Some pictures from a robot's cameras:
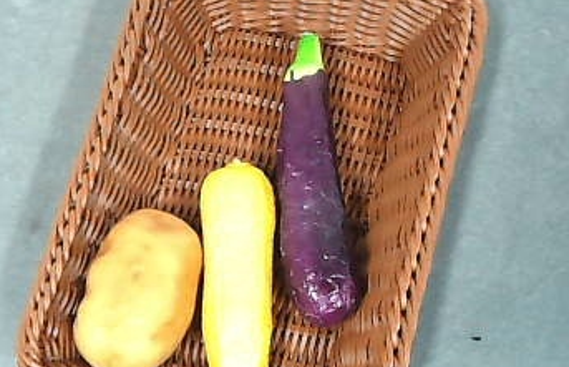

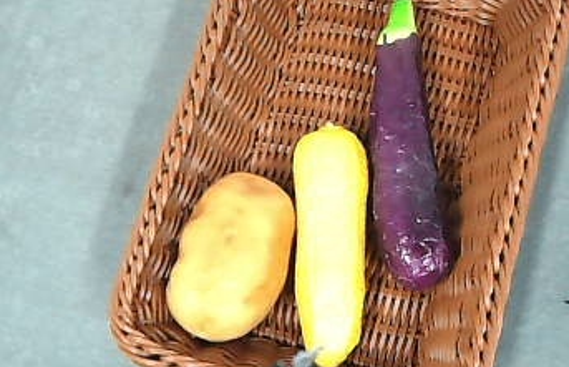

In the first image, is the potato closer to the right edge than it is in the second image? no
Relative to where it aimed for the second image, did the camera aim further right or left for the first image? right
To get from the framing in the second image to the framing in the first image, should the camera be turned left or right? right
